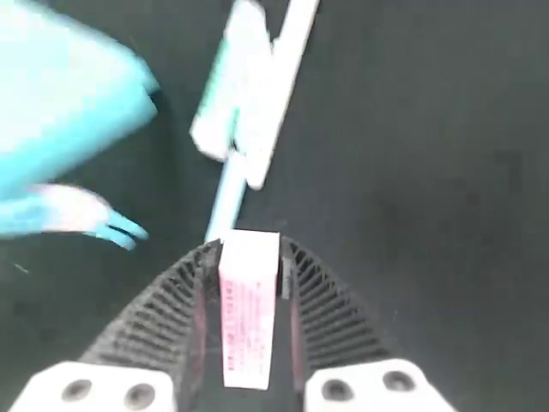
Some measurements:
Operator: How far is the eraser @ (247, 313) beyond pixel (80, 375) as seen from the camera?
Robot: 5.1 cm.
Operator: Give an estimate of the distance between pixel (80, 375) and pixel (187, 54).
Robot: 23.1 cm.
Operator: how far apart pixel (352, 339) and the eraser @ (247, 313)
Robot: 4.7 cm.
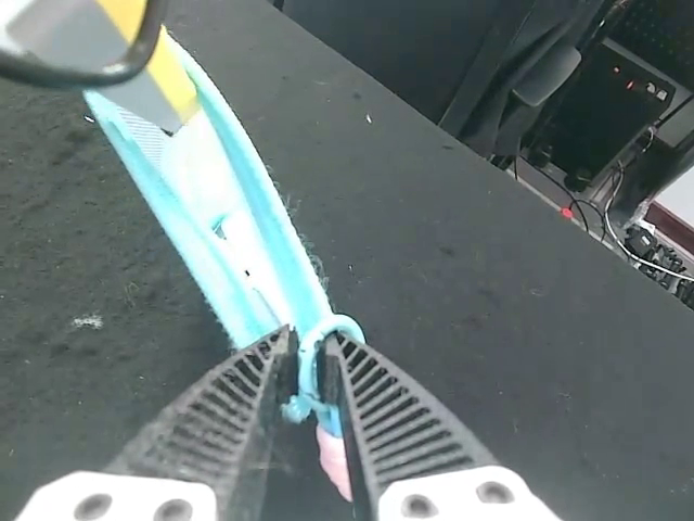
Operator: How far is pixel (335, 77) beyond pixel (433, 502) as seen from the camera?
Robot: 37.5 cm.
Operator: Give an estimate of the distance between the pouch @ (206, 195) and pixel (335, 77).
Robot: 33.8 cm.
Operator: how far apart pixel (77, 341) and pixel (377, 162)
Robot: 25.3 cm.
